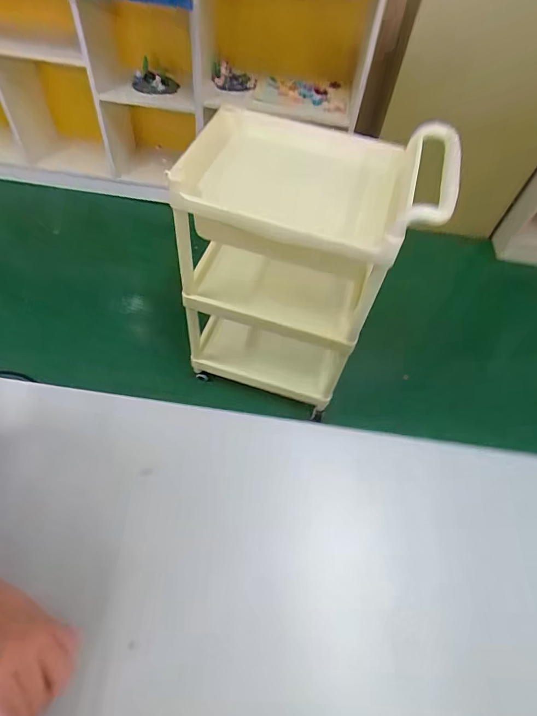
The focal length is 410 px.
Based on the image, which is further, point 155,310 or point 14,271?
point 14,271

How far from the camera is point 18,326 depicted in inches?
75.06

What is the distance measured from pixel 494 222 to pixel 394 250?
152.9 centimetres

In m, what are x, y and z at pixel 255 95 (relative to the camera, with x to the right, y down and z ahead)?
(-0.052, -1.063, 1.639)

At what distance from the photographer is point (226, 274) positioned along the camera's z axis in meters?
1.094

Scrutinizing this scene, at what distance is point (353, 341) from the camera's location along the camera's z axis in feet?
3.326

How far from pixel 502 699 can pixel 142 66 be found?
206.0 cm

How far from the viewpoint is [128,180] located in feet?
6.229

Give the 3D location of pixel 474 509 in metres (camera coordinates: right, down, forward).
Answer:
(0.234, 0.171, 0.459)

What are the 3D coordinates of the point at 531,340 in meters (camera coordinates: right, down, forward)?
(1.125, -0.076, 1.734)

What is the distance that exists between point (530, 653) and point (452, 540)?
4.64 inches

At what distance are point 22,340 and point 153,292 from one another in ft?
2.444

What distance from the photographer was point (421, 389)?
7.097 feet

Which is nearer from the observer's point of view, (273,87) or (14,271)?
(273,87)

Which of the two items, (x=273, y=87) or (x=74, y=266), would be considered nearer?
(x=273, y=87)

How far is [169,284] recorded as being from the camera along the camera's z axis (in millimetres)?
1711

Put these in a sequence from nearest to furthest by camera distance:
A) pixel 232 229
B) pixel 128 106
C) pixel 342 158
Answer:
pixel 232 229 < pixel 342 158 < pixel 128 106

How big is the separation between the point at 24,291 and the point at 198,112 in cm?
114.0

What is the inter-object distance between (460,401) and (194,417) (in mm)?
1855

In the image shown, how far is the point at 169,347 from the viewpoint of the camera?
1.821 metres

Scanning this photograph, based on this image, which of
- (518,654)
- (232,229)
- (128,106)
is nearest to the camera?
(518,654)

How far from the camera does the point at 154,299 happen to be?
173.7 cm

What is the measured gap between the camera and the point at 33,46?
57.51 inches
